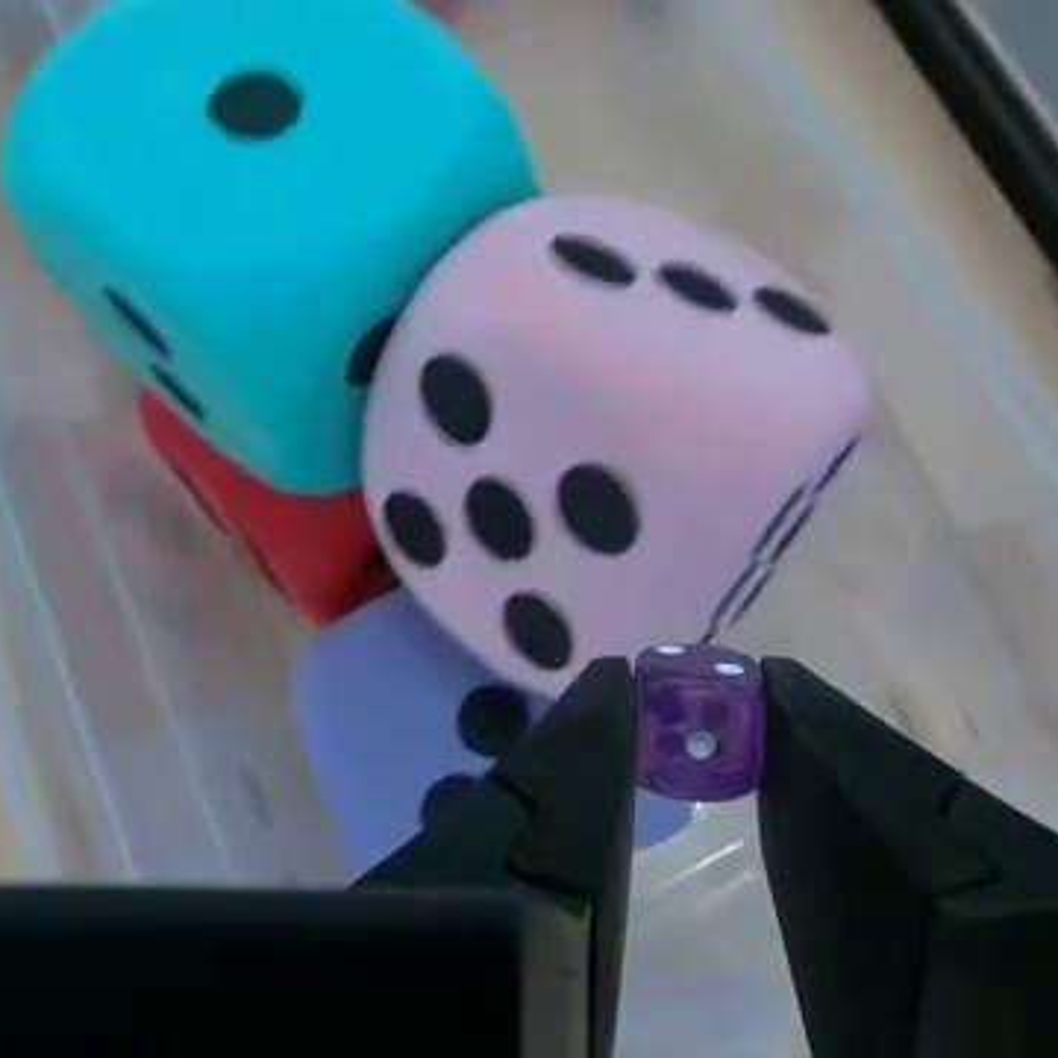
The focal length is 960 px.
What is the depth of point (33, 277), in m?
0.34
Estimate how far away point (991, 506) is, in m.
0.34
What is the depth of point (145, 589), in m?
0.30
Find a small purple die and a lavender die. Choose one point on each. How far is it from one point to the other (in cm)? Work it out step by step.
Small purple die: at (697, 721), depth ≈ 10.1 cm
Lavender die: at (368, 721), depth ≈ 21.7 cm
Difference across the image ≈ 6.7 cm
Depth difference = 21.7 - 10.1 = 11.6 cm
Distance = √(difference across the image² + depth difference²) = √(6.7² + 11.6²) = 13.4 cm
